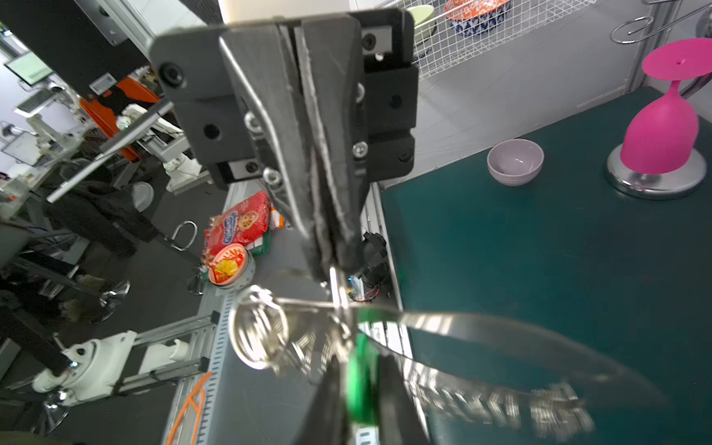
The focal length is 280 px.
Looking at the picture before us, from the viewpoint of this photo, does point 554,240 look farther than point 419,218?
No

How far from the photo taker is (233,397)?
62.9cm

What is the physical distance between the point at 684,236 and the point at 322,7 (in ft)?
2.40

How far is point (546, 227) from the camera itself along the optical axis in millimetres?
597

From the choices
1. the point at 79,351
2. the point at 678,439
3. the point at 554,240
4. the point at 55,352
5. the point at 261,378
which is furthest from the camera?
the point at 79,351

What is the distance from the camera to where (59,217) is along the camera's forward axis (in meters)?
1.55

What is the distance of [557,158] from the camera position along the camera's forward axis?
27.05 inches

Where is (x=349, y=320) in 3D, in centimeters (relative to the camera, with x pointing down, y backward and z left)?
(2.9, -9.0, 0.2)

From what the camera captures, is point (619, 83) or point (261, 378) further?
point (619, 83)

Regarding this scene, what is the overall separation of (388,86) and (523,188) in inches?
26.74

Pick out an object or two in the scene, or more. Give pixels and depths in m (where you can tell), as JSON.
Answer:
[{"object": "green key", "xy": [359, 391], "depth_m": 0.081}, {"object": "grey key ring", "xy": [507, 336]}]

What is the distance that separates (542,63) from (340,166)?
838mm

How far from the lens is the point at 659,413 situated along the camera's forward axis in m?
0.39

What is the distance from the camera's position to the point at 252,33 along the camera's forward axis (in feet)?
0.28

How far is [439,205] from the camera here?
734 millimetres

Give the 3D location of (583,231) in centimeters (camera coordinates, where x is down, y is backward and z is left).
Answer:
(1.8, -56.3, -46.7)

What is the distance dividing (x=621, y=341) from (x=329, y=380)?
0.58 meters

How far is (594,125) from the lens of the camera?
0.70 meters
